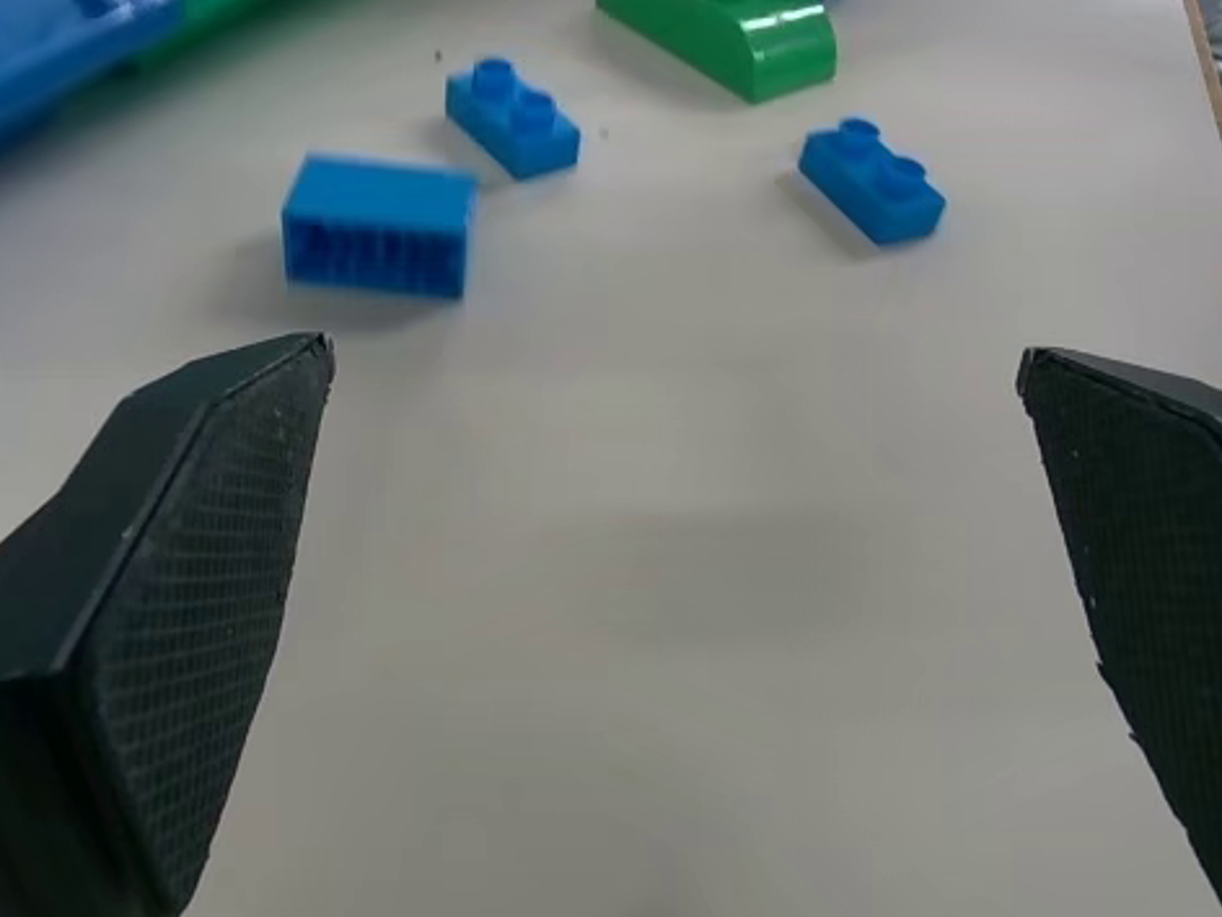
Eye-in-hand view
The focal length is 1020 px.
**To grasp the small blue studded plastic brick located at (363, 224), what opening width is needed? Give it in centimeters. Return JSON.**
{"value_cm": 2.3}

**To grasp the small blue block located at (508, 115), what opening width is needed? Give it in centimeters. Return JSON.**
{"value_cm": 1.8}

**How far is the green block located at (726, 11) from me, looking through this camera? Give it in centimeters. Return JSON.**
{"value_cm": 26.3}

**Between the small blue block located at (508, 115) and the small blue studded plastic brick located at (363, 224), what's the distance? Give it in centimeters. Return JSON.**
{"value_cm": 6.0}

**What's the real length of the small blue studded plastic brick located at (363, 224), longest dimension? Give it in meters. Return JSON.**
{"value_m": 0.033}

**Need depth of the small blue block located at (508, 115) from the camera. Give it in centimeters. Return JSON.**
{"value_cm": 22.4}

